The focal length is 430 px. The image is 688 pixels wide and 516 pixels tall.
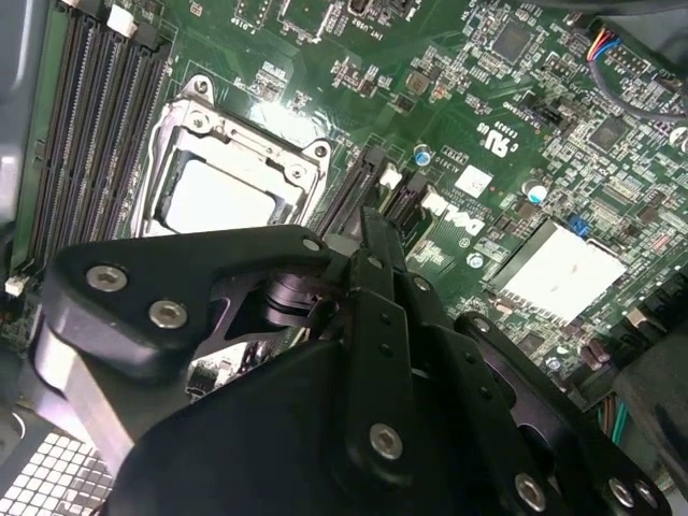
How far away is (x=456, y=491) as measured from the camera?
0.223 feet

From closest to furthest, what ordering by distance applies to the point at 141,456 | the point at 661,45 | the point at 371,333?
the point at 141,456 < the point at 371,333 < the point at 661,45

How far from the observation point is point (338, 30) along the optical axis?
163mm

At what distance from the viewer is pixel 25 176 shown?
0.199m

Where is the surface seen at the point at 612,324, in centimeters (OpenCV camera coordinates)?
(14.7, 3.8, 23.0)

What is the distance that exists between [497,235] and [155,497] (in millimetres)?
188

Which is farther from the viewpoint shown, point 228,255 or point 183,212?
point 183,212

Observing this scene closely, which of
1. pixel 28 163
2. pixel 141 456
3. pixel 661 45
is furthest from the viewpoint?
pixel 28 163

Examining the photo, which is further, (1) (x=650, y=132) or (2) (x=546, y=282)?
(2) (x=546, y=282)

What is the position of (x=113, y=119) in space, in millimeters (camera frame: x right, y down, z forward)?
(-99, -58, 182)

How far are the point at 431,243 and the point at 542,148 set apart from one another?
0.064m

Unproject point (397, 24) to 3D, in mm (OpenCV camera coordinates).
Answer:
(21, -88, 161)

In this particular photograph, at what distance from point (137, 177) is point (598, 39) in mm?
195

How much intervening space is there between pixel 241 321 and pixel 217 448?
0.157 ft

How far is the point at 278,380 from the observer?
7.4 centimetres

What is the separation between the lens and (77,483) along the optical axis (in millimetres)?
230

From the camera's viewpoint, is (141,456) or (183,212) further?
(183,212)

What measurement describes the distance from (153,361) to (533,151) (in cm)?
17.4

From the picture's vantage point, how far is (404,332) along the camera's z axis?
0.094 meters

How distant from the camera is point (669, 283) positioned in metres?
0.213

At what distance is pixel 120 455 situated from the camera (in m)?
0.063

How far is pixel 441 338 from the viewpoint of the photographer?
0.101 meters
